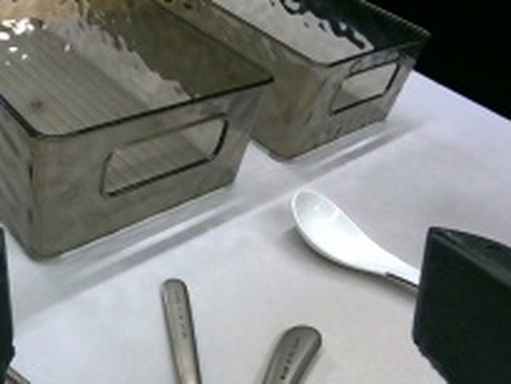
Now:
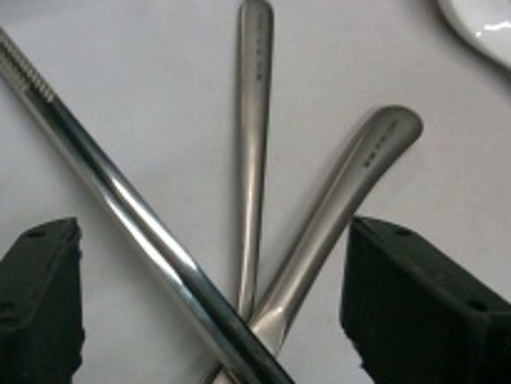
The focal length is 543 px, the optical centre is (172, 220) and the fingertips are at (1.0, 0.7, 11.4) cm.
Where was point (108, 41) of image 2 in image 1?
[69, 339]
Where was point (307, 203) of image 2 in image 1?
out of view
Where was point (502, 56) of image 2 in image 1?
[369, 267]
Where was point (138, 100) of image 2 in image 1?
[98, 376]
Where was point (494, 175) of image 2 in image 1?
[397, 357]
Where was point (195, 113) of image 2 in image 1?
[143, 374]
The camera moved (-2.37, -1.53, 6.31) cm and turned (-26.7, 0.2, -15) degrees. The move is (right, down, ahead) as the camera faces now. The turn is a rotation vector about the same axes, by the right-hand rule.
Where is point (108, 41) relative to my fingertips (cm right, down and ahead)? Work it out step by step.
In image 1: (69, 339)
Lens distortion: small
Without the rotation = (69, 339) rotated by (26.7, -0.2, 15) degrees = (71, 52)
Disparity in x = 71 - 108 = -37 px
Pixels from centre = 71 - 172 = -101 px
Depth = (focal length * move right - pixels from centre * move ahead) / disparity = (543 * (-2.37) - (-101) * 6.31) / (-37) = (-1286.91 - (-637.31)) / (-37) = -649.6 / (-37) = 17.6 cm
Right of the camera = (x - centre x) * depth / focal length = (108 - 172) * 17.6 / 543 = -2.1 cm
Down from the camera = (y - centre y) * depth / focal length = (41 - 220) * 17.6 / 543 = -5.8 cm
Offset = (right, down, depth) - fingertips = (-2.1, -5.8, 17.6) - (1.0, 0.7, 11.4) = (-3.1, -6.5, 6.2) cm
Between the fingers? no
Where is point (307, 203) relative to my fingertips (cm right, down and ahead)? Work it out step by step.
In image 1: out of view, so can't triangulate
Depth ≈ 18.5 cm
Right of the camera = (x - centre x) * depth / focal length = (307 - 172) * 18.5 / 543 = 4.6 cm
Down from the camera = (y - centre y) * depth / focal length = (203 - 220) * 18.5 / 543 = -0.6 cm
Offset = (right, down, depth) - fingertips = (4.6, -0.6, 18.5) - (1.0, 0.7, 11.4) = (3.6, -1.3, 7.1) cm
Between the fingers? no
